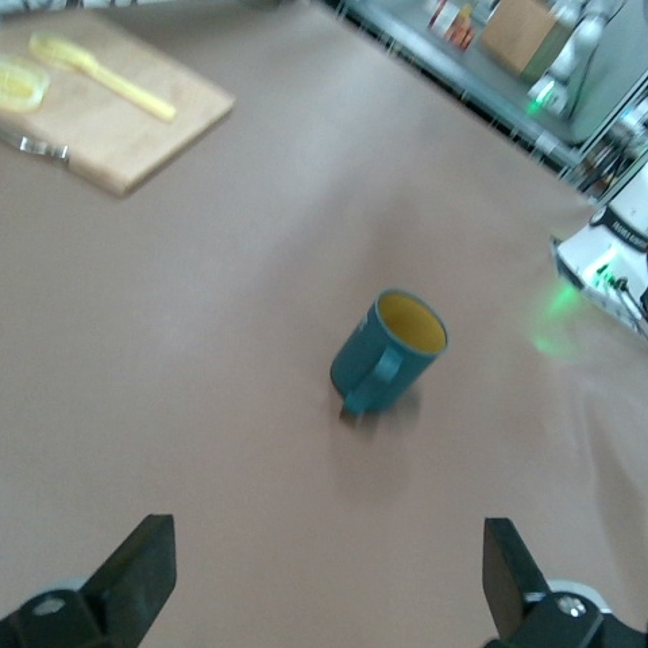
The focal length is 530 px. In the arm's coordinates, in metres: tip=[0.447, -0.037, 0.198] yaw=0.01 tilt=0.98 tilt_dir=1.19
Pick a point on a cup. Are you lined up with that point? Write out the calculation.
Cup: at (375, 374)
Spot straight below the gripper: below the picture
Error right in the picture ≈ 0.108 m
Error up in the picture ≈ 0.217 m
Picture right, in the arm's axes = (cos(yaw), sin(yaw)) = (cos(0.01), sin(0.01)) = (1.000, 0.010)
Picture up, in the arm's axes = (-sin(yaw), cos(yaw)) = (-0.010, 1.000)
Move = error right × picture right + error up × picture up = 0.108 × (1.000, 0.010) + 0.217 × (-0.010, 1.000) = (0.106, 0.218) m
New position = tip + move = (0.447, -0.037) + (0.106, 0.218) = (0.553, 0.181) m
Length of the move = √(0.106² + 0.218²) = 0.242 m
Lined up (within 0.02 m)? 0.242 ≥ 0.02, so no
